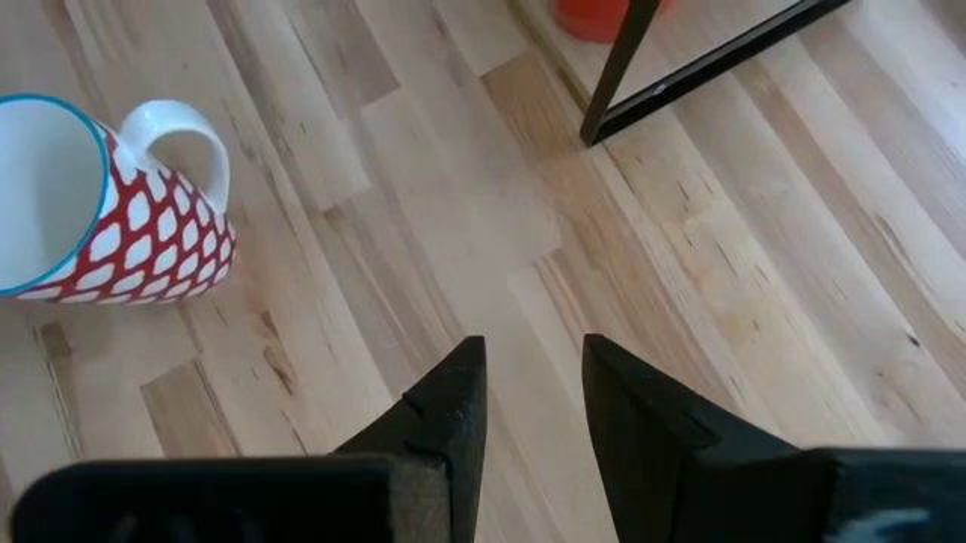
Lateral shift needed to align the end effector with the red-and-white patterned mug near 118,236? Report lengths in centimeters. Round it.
16 cm left
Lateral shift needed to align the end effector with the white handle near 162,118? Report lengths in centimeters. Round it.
15 cm left
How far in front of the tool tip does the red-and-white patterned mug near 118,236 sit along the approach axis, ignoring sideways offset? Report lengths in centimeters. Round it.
10 cm
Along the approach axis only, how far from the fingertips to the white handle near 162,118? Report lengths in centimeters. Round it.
12 cm
